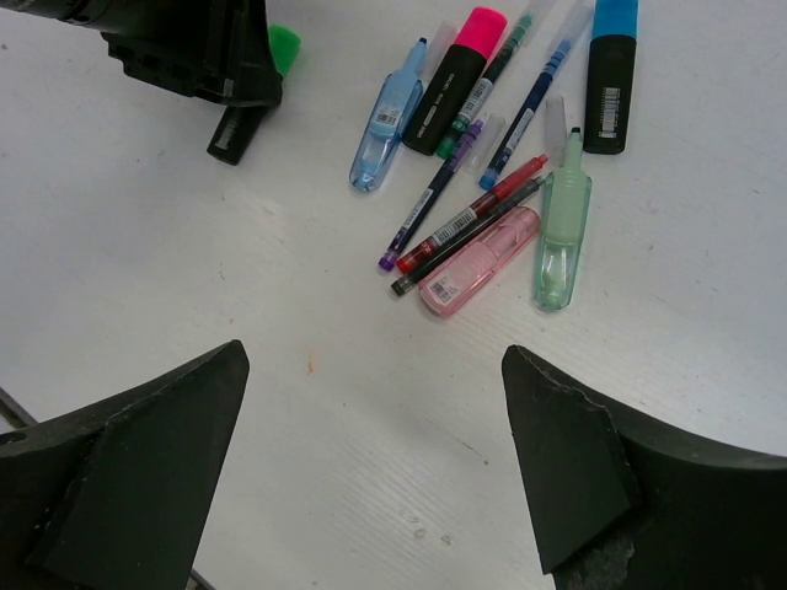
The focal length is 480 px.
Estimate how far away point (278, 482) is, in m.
0.293
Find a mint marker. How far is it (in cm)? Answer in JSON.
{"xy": [534, 19], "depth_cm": 32.5}
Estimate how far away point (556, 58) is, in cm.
30.9
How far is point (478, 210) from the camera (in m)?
0.298
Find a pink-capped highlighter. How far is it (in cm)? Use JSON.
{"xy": [449, 288], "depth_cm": 28.5}
